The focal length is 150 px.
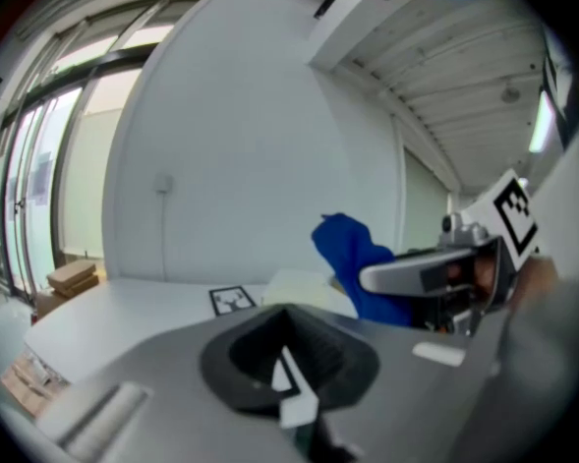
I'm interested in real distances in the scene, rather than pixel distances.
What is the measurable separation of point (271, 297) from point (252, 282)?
0.363 metres

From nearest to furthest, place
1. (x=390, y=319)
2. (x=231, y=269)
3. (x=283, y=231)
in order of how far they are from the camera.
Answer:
(x=390, y=319)
(x=231, y=269)
(x=283, y=231)

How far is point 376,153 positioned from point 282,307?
4.956 ft

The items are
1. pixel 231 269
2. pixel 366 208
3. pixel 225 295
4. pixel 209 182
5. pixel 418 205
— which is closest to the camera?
pixel 225 295

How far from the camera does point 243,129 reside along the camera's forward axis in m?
0.712

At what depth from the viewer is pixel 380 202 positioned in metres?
1.201

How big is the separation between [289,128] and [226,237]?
75.8 cm

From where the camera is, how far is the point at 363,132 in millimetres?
1075

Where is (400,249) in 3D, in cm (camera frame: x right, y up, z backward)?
(113.8, -18.1, -132.7)

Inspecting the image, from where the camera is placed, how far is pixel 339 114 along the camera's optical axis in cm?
96.1

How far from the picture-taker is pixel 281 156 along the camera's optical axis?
813 mm

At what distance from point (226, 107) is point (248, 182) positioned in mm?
475

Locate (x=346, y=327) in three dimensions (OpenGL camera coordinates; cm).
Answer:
(2.9, -4.9, -6.5)

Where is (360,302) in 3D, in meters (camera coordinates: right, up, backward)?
(0.066, -0.066, -0.124)

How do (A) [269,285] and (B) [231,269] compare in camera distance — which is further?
(B) [231,269]

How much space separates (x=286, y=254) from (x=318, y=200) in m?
0.394

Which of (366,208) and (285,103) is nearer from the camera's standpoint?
(285,103)

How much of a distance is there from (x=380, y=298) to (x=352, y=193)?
106.9cm

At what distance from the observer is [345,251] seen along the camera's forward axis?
133mm

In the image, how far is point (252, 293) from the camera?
617mm

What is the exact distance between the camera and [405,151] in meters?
1.548

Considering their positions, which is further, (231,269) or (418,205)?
(418,205)

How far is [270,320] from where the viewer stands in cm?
8.5
